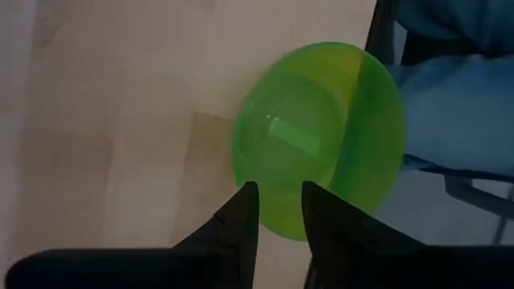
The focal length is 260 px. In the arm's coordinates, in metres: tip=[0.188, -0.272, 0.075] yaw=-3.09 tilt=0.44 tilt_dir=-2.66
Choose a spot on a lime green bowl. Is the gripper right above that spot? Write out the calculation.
Lime green bowl: at (320, 131)
Spot straight below the gripper: (228, 155)
Error right in the image ~ 0.070 m
Error up in the image ~ 0.014 m
Image right, in the arm's axes = (cos(yaw), sin(yaw)) = (cos(-3.09), sin(-3.09)) = (-0.999, -0.052)
Image up, in the arm's axes = (-sin(yaw), cos(yaw)) = (0.052, -0.999)
Move = error right * image right + error up * image up = 0.070 * (-0.999, -0.052) + 0.014 * (0.052, -0.999) = (-0.069, -0.018) m
New position = tip + move = (0.188, -0.272) + (-0.069, -0.018) = (0.119, -0.290) m
Length of the move = sqrt((-0.069)**2 + (-0.018)**2) = 0.071 m
Lined up (within 0.02 m)? 0.071 >= 0.02, so no
